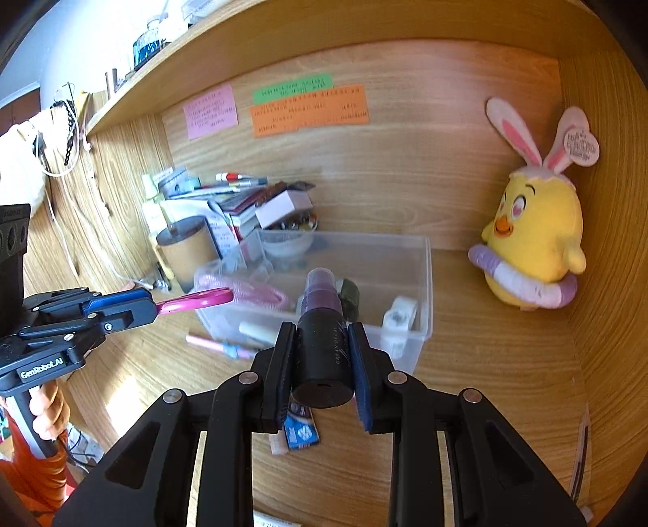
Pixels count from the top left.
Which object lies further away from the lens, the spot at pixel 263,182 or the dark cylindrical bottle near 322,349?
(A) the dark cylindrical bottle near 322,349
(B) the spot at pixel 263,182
B

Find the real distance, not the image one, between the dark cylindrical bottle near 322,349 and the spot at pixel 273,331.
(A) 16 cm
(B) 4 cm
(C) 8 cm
A

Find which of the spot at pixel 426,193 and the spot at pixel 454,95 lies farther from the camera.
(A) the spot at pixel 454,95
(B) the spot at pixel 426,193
B

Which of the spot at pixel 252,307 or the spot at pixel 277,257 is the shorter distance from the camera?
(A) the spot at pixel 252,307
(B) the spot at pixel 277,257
A

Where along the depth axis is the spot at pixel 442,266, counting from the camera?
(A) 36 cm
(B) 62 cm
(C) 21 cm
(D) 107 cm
A

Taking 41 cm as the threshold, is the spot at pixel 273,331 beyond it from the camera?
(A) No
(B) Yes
A

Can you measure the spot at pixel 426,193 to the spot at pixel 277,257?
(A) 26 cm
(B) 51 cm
A

